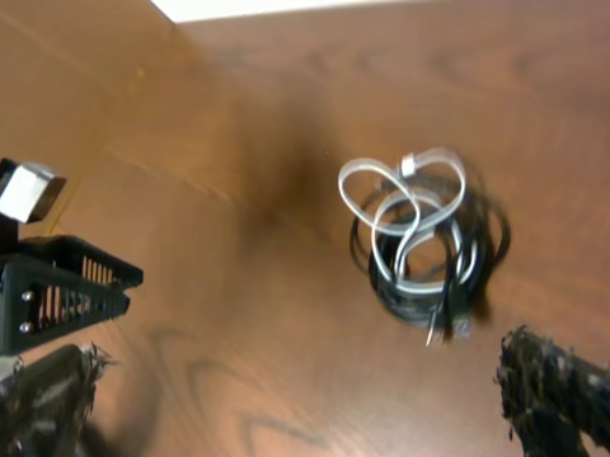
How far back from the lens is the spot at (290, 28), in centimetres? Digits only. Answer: 67.9
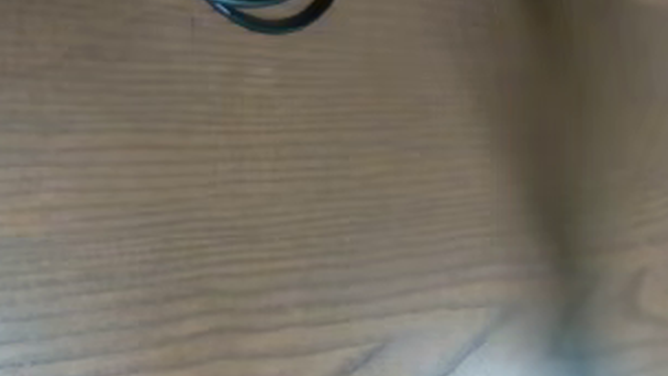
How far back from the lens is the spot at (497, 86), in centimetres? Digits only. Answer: 40.1
